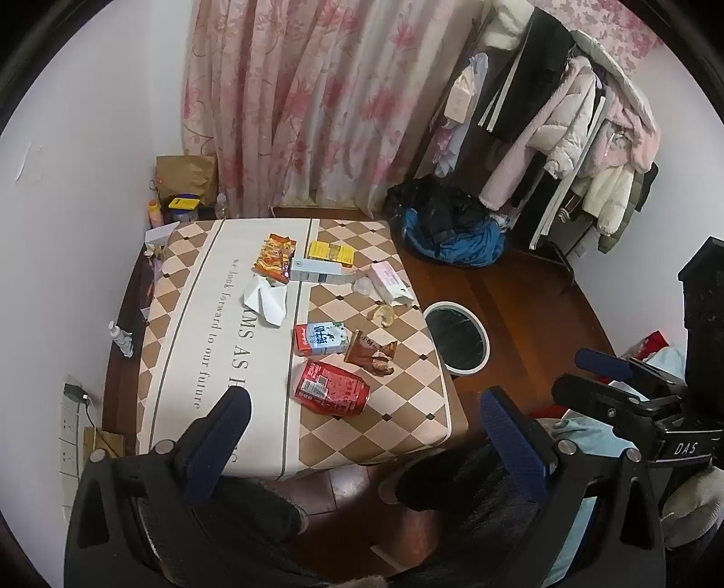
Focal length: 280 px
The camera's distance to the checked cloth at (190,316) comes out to 44.1 centimetres.
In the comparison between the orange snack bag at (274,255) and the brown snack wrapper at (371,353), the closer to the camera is the brown snack wrapper.
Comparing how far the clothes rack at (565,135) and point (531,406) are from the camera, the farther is point (531,406).
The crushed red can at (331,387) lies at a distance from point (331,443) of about 9.2 centimetres.
